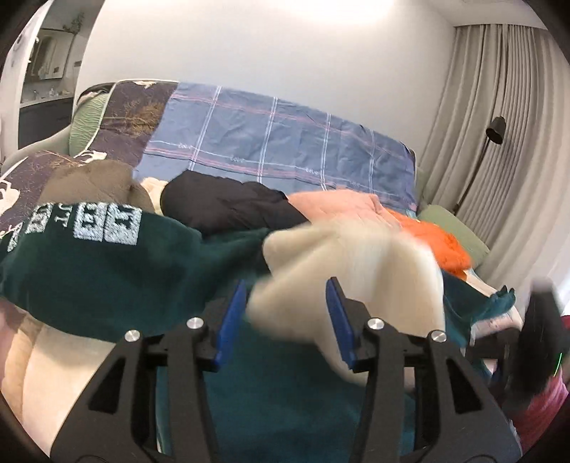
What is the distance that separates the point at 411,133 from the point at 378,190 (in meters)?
0.715

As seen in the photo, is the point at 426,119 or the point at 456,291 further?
the point at 426,119

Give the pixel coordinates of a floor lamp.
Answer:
(496, 130)

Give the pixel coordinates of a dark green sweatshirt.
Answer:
(89,256)

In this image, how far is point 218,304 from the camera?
0.088 meters

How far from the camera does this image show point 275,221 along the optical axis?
1.230ft

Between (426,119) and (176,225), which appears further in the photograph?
(426,119)

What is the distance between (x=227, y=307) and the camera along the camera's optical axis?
0.283 feet

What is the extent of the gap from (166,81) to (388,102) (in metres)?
1.412

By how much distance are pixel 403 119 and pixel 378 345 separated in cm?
171.2

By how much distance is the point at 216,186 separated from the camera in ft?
1.279

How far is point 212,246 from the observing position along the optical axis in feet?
0.969

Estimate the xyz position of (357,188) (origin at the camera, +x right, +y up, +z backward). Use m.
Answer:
(0.383, 0.195, -1.100)

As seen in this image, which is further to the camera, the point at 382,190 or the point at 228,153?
the point at 382,190

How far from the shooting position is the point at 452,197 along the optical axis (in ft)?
3.914

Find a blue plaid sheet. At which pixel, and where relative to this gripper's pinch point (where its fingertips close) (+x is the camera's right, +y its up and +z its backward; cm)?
(267,135), offset (-8.4, 46.9, -86.1)

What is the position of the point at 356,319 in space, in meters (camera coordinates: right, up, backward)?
(0.029, -0.037, -0.079)

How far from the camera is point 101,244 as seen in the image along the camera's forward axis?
0.631ft

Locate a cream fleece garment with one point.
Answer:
(356, 256)

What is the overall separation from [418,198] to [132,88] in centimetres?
199.3

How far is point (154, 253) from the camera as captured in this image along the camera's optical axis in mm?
230
